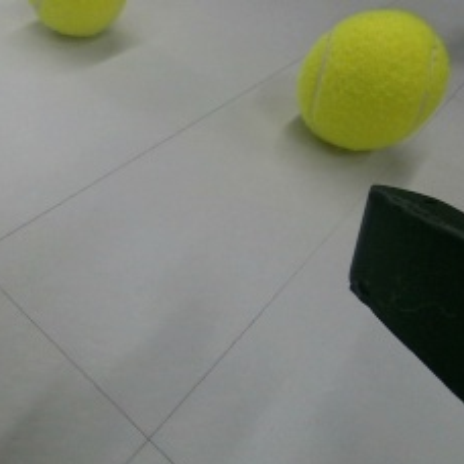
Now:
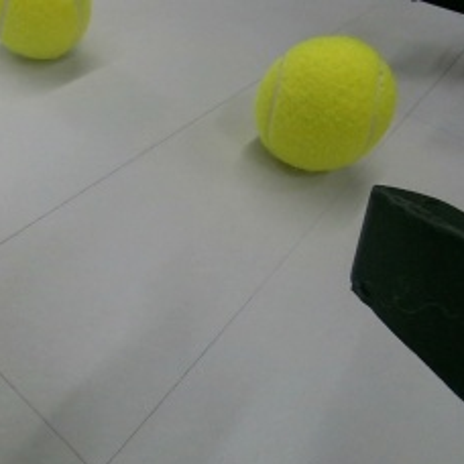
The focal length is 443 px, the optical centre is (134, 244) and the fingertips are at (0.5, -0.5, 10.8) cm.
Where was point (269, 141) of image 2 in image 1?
[312, 118]
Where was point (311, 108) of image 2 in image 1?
[360, 83]
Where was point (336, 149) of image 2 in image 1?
[384, 126]
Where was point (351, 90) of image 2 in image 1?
[402, 64]
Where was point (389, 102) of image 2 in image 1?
[442, 77]
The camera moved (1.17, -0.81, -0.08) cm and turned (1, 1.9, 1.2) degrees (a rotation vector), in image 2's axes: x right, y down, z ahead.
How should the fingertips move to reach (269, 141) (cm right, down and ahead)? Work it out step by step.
Same point in image 1: (312, 118)
Lens distortion: small
With the camera's turn undone = (312, 118) rotated by (-1, -1.9, -1.2) degrees = (292, 124)
Parallax in x = 292 - 269 = 23 px
Pixels from centre = 292 - 134 = 158 px
Depth = (focal length × move right - pixels from centre × move ahead) / parallax = (443 × 1.17 - 158 × (-0.08)) / 23 = (518.31 - (-12.64)) / 23 = 530.95 / 23 = 23.1 cm
Right of the camera = (x - centre x) × depth / focal length = (269 - 134) × 23.1 / 443 = 7.0 cm
Down from the camera = (y - centre y) × depth / focal length = (141 - 244) × 23.1 / 443 = -5.4 cm
From the fingertips = (right, down, depth) - fingertips = (7.0, -5.4, 23.1) - (0.5, -0.5, 10.8) = (6.5, -4.9, 12.3) cm
Between the fingers? no
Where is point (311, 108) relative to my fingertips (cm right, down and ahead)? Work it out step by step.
Same point in image 1: (360, 83)
Lens distortion: small
With the camera's turn undone = (360, 83) rotated by (-1, -1.9, -1.2) degrees = (337, 90)
Parallax in x = 337 - 311 = 26 px
Pixels from centre = 337 - 134 = 203 px
Depth = (focal length × move right - pixels from centre × move ahead) / parallax = (443 × 1.17 - 203 × (-0.08)) / 26 = (518.31 - (-16.24)) / 26 = 534.55 / 26 = 20.6 cm
Right of the camera = (x - centre x) × depth / focal length = (311 - 134) × 20.6 / 443 = 8.2 cm
Down from the camera = (y - centre y) × depth / focal length = (108 - 244) × 20.6 / 443 = -6.3 cm
From the fingertips = (right, down, depth) - fingertips = (8.2, -6.3, 20.6) - (0.5, -0.5, 10.8) = (7.7, -5.8, 9.8) cm
Between the fingers? no
